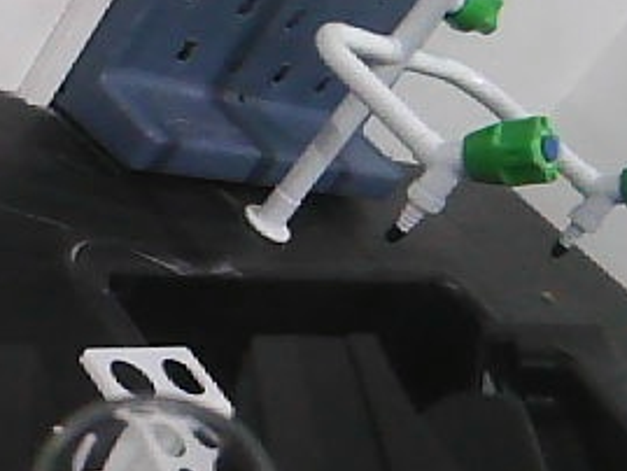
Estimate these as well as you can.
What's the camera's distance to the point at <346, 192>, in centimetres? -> Its depth is about 112.6 centimetres.
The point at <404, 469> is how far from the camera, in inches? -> The depth is 4.0 inches.
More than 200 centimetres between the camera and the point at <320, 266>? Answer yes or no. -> no
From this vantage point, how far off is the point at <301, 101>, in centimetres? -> Approximately 113.4 centimetres.
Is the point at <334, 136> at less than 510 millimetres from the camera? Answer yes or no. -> no
